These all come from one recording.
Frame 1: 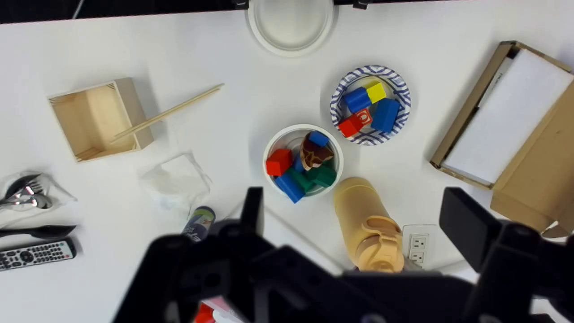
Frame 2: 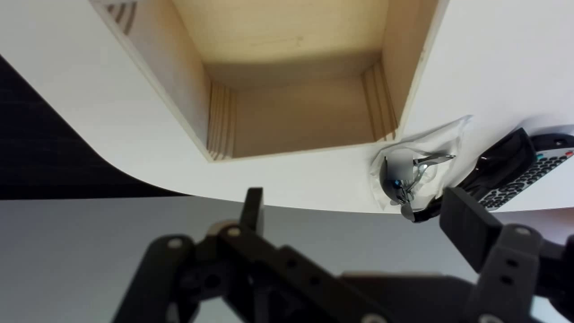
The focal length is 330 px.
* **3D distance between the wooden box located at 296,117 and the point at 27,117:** 1.601 m
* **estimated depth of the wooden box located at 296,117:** 0.227 m
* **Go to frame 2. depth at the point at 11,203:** 1.891 m
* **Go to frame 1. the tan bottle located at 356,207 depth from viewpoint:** 0.575 m
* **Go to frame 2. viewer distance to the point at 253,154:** 0.214 m
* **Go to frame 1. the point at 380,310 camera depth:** 0.073 m
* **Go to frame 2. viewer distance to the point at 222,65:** 0.218 m
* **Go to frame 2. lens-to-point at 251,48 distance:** 0.208 m
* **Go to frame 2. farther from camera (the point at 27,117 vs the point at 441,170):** The point at 27,117
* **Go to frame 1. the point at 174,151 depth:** 0.668 m
